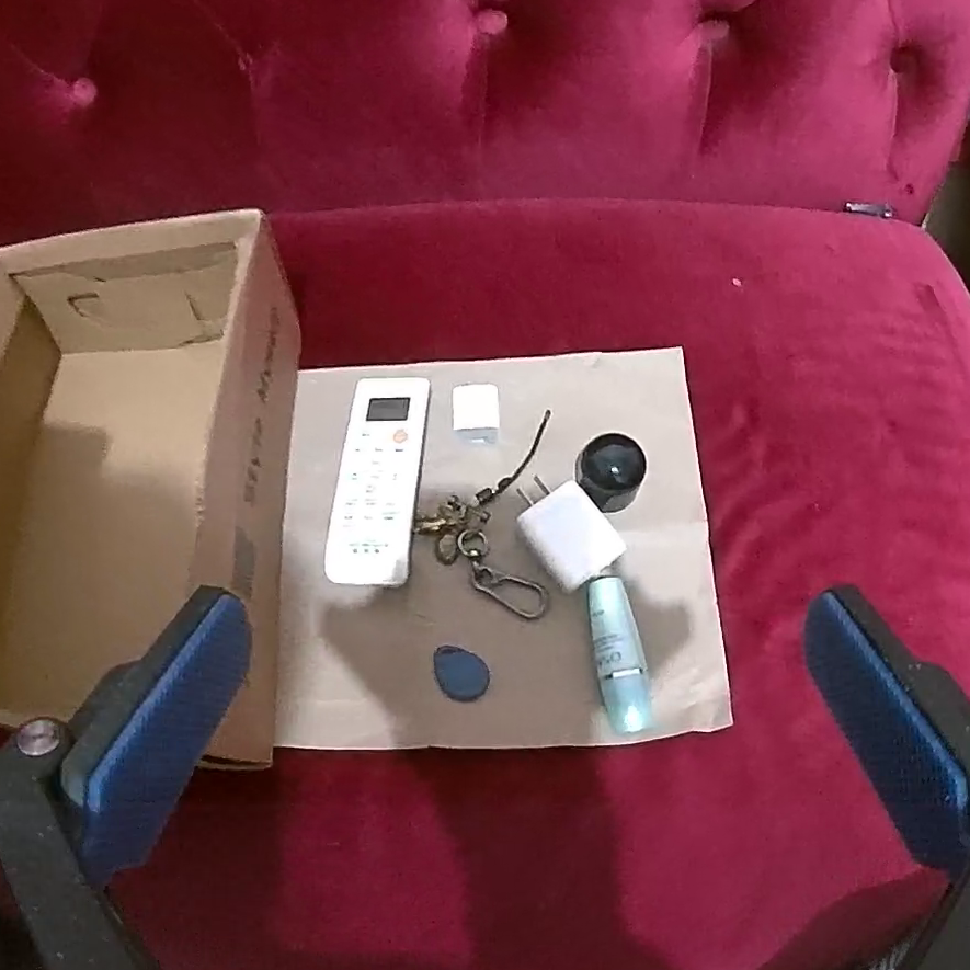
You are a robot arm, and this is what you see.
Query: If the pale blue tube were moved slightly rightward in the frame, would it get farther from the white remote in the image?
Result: yes
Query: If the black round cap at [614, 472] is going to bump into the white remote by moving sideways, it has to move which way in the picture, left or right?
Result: left
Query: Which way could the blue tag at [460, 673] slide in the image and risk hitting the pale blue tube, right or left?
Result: right
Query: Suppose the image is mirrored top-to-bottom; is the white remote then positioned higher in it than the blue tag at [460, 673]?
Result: no
